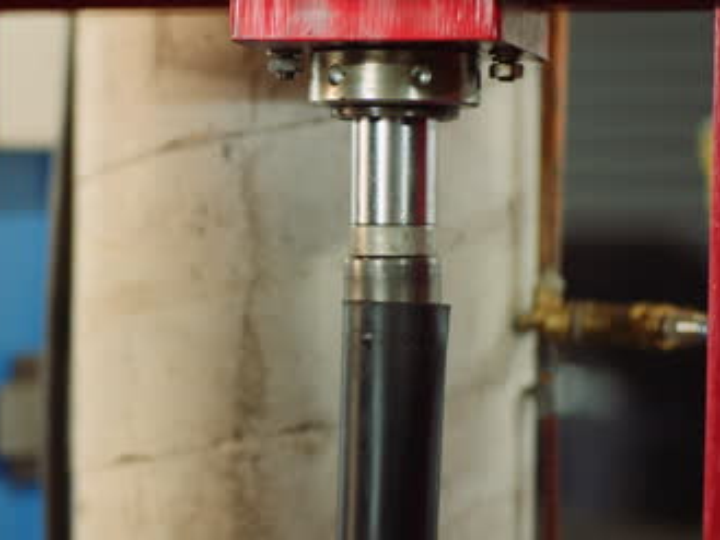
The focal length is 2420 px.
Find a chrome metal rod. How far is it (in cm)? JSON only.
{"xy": [392, 171], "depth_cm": 138.6}
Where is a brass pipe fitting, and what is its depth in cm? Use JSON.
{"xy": [613, 322], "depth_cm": 185.3}
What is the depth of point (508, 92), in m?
1.80
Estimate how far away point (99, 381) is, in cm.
179.1
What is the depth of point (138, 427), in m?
1.77
